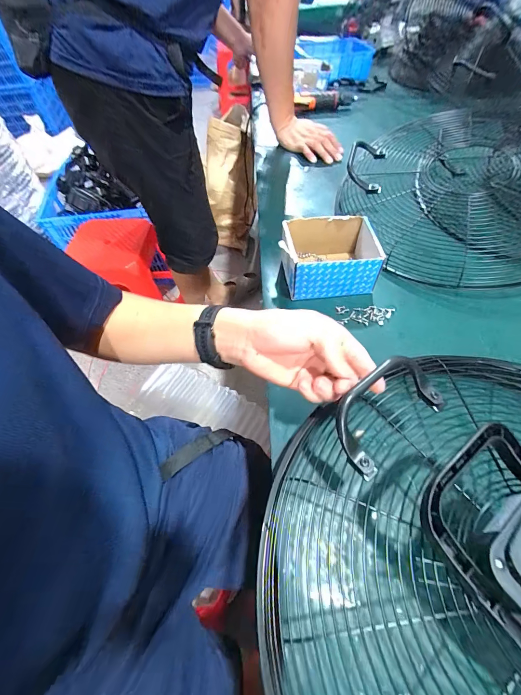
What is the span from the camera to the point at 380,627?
0.855ft

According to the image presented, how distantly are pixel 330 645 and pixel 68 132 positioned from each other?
9.450 feet

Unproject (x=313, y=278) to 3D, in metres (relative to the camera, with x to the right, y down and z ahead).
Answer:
(0.077, -0.100, 0.427)

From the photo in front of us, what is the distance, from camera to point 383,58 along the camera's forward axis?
981mm

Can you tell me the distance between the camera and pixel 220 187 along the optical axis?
1492mm

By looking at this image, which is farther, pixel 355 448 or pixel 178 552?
pixel 178 552

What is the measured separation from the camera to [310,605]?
0.903 ft

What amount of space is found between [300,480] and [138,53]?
0.747 metres

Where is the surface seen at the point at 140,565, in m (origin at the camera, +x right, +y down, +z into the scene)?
(-0.142, 0.261, 0.369)

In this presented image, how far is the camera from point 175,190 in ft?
2.413

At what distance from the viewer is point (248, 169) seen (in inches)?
55.98

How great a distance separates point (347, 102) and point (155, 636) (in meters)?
1.178

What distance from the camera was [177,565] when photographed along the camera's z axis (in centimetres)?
39.7

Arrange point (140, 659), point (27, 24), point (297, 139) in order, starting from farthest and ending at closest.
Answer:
point (297, 139), point (27, 24), point (140, 659)

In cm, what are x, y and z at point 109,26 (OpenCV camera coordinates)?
(-25.0, -53.6, 51.2)

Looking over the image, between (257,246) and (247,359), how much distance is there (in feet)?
4.810

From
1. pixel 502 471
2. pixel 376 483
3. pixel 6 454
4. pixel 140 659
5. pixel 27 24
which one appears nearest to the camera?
pixel 6 454

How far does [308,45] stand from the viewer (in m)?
0.989

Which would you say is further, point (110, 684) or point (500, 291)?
point (500, 291)

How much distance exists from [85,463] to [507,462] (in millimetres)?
370

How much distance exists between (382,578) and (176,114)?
83.7 centimetres

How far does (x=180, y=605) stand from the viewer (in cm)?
39.6

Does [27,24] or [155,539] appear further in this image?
[27,24]
